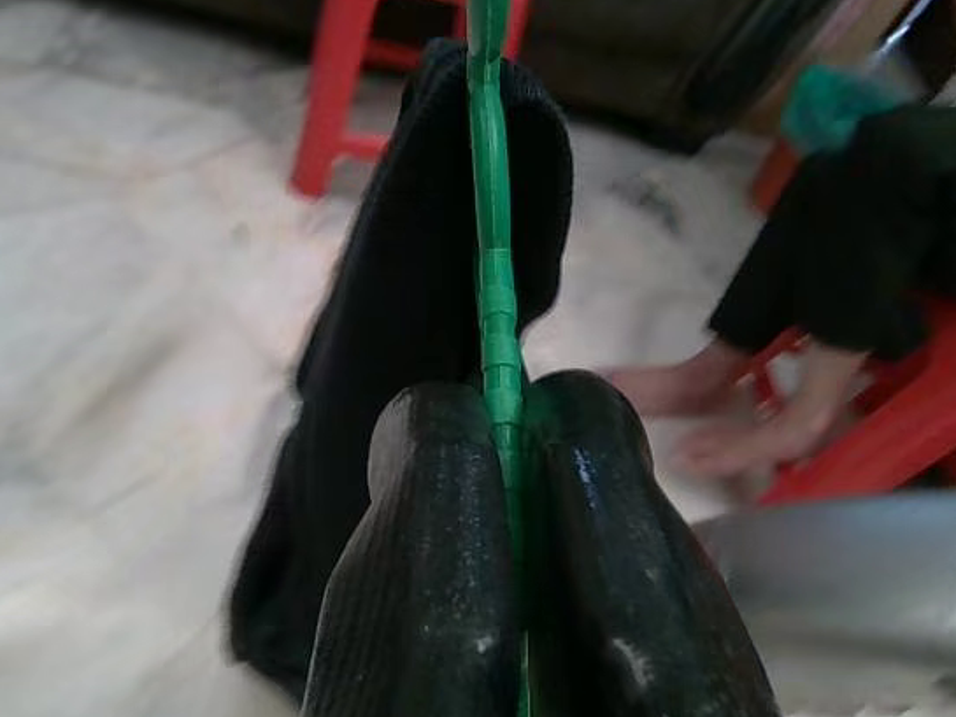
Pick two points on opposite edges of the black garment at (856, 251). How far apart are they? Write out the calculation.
Physical size ≈ 26.7 cm
Endpoints: (856, 132), (856, 349)
Size in the image = 349 − 132 = 217 px
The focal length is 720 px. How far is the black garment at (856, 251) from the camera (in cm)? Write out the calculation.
Depth = focal length × physical size / size in the image = 720 × 26.7 / 217 = 88.6 cm
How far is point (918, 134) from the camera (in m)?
0.820
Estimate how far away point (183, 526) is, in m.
0.851
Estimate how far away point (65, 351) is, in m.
0.934
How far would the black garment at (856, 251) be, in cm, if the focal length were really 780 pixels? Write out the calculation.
Depth = focal length × physical size / size in the image = 780 × 26.7 / 217 = 96.0 cm
